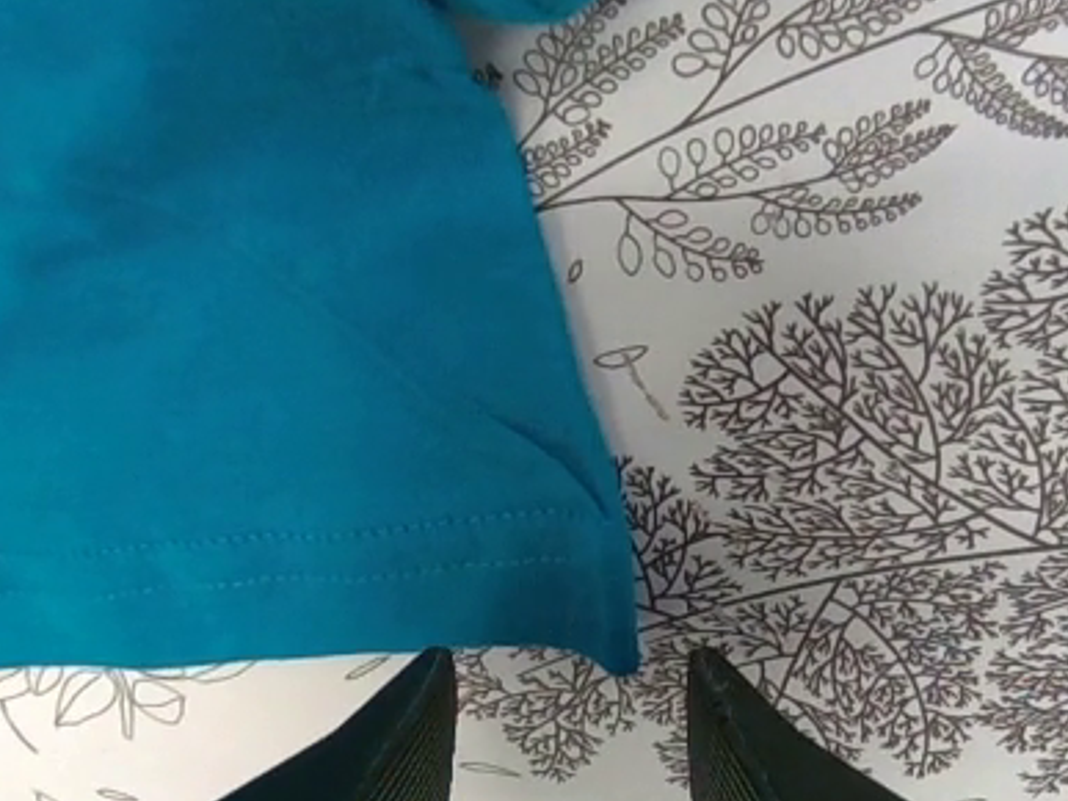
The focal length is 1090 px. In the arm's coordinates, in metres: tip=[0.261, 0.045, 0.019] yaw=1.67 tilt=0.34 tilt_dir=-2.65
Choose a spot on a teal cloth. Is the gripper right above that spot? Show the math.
Teal cloth: at (131, 335)
Where the gripper would land: (573, 648)
Offset right in the image ≈ -0.056 m
Offset up in the image ≈ 0.044 m
Image right, in the arm's axes = (cos(yaw), sin(yaw)) = (cos(1.67), sin(1.67)) = (-0.099, 0.995)
Image up, in the arm's axes = (-sin(yaw), cos(yaw)) = (-0.995, -0.099)
Move = offset right · image right + offset up · image up = -0.056 · (-0.099, 0.995) + 0.044 · (-0.995, -0.099) = (-0.038, -0.060) m
Goal = tip + move = (0.261, 0.045) + (-0.038, -0.060) = (0.223, -0.015) m
Length of the move = √((-0.038)² + (-0.060)²) = 0.071 m
Lined up (within 0.02 m)? 0.071 ≥ 0.02, so no
